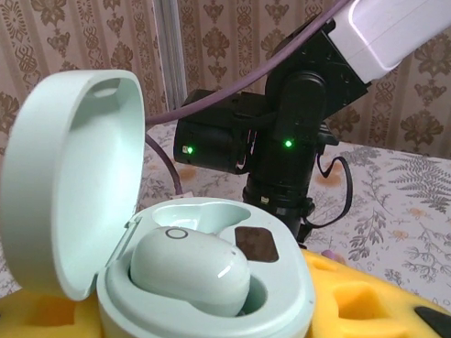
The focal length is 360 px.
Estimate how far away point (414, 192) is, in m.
0.53
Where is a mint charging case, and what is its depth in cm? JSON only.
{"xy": [71, 228], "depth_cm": 7.3}
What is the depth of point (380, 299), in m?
0.07
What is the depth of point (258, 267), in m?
0.07
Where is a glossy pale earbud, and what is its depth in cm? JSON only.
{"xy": [192, 267], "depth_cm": 6.5}
